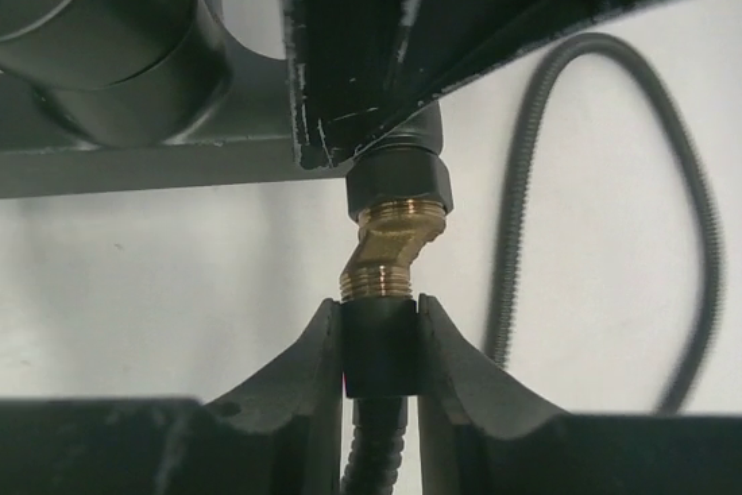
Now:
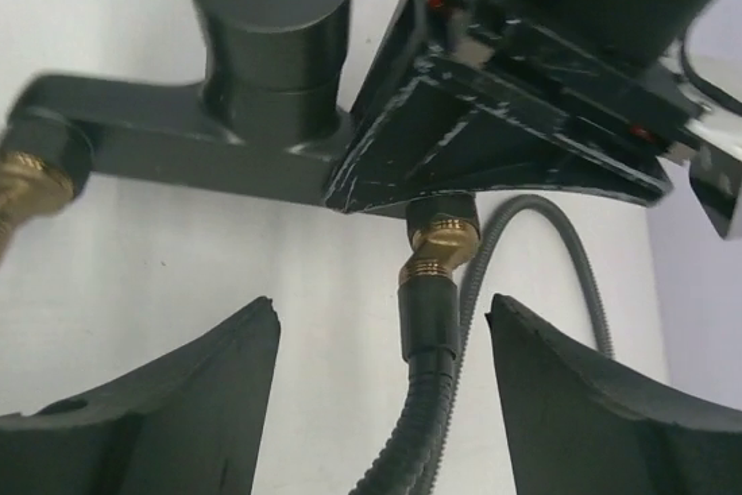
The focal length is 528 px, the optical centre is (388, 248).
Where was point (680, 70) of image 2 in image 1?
out of view
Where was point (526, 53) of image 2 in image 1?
out of view
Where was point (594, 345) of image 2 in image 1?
[682, 206]
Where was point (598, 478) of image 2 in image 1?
on the gripper
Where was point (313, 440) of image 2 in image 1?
hidden
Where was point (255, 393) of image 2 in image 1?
on the gripper
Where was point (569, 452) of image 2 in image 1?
on the gripper
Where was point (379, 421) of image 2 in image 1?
hidden
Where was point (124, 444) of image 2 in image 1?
on the gripper
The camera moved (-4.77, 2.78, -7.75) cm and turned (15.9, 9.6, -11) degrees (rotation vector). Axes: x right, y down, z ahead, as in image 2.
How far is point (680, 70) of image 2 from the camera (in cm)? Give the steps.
In image 1: out of view, so can't triangulate
Estimated depth ≈ 16.8 cm
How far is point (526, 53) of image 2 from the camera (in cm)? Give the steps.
In image 1: out of view, so can't triangulate
Estimated depth ≈ 14.6 cm
